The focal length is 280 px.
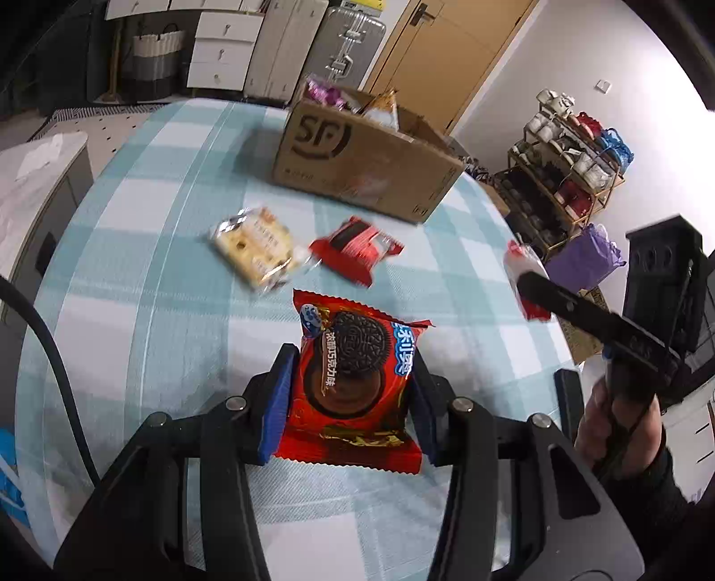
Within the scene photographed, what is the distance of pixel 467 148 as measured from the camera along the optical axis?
8.721 ft

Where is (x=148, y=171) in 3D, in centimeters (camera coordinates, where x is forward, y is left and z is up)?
(26.6, 26.5, 14.4)

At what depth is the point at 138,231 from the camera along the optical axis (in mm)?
222

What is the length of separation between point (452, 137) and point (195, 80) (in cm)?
279.4

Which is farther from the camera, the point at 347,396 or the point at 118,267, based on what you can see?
the point at 118,267

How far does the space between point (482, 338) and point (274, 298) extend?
0.271m

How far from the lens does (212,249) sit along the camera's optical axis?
9.83 inches

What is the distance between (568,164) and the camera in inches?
52.59

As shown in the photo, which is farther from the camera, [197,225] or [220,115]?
[220,115]

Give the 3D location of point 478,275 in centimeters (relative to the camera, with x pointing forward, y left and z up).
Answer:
(41.4, -21.0, 0.9)

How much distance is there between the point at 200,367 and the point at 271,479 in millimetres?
103

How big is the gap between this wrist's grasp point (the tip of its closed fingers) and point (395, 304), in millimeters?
185

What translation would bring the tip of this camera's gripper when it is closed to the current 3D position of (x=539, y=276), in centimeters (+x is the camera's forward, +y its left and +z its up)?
(2.0, -12.5, 3.8)

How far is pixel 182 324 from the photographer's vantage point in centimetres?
19.9

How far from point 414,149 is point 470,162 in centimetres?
251.9

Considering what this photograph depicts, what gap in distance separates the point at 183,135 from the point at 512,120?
9.470ft

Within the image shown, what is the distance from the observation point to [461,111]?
7.743ft

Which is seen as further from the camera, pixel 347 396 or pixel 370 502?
pixel 370 502

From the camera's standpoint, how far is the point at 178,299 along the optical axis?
208mm

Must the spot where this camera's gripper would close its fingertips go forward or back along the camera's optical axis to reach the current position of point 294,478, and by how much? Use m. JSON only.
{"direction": "forward", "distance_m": 0.034}

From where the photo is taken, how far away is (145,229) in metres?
0.227

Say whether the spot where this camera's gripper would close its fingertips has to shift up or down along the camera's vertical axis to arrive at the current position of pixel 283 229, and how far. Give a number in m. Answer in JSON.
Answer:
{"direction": "up", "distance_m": 0.088}

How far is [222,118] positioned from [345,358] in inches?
19.46

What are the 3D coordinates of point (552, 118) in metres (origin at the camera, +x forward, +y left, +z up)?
(1.399, -1.561, 1.257)

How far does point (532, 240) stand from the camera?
1748mm

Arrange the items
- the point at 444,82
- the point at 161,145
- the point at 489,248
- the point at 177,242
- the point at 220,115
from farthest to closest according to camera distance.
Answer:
the point at 444,82, the point at 489,248, the point at 220,115, the point at 161,145, the point at 177,242

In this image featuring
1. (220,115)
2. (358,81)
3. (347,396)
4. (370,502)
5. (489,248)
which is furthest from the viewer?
(358,81)
